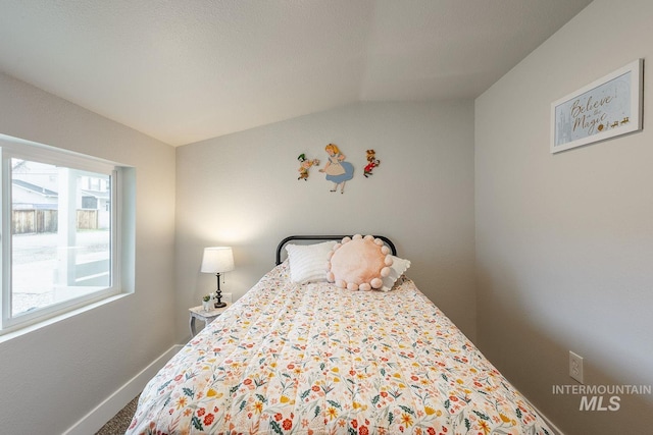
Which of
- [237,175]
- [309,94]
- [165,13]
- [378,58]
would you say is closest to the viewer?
[165,13]

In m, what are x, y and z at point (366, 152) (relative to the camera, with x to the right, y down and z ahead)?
(0.38, -0.61, 2.49)

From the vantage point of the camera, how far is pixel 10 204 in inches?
54.4

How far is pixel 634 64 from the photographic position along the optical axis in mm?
1114

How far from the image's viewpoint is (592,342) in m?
1.34

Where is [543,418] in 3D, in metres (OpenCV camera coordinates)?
(1.33, 1.23, 1.63)

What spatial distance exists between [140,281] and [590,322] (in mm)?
2985

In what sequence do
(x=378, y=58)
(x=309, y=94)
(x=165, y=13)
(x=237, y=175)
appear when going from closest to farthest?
(x=165, y=13) → (x=378, y=58) → (x=309, y=94) → (x=237, y=175)

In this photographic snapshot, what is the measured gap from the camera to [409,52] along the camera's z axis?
1727 millimetres

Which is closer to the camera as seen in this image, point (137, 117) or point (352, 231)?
point (137, 117)

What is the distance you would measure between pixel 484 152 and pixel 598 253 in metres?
1.24

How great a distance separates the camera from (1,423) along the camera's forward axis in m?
1.23

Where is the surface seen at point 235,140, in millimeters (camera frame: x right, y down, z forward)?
(-898, -763, 2611)

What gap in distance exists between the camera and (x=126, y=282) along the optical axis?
2117 mm

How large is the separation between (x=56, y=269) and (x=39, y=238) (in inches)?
8.7

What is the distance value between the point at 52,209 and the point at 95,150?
442mm

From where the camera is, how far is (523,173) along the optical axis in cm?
181

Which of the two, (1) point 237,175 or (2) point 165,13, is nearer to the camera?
(2) point 165,13

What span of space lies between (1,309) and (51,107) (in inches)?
42.8

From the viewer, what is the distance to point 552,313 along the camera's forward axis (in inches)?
62.3

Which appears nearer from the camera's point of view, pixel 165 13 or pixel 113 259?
pixel 165 13

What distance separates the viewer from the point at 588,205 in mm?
1349

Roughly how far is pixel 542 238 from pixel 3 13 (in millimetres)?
2777
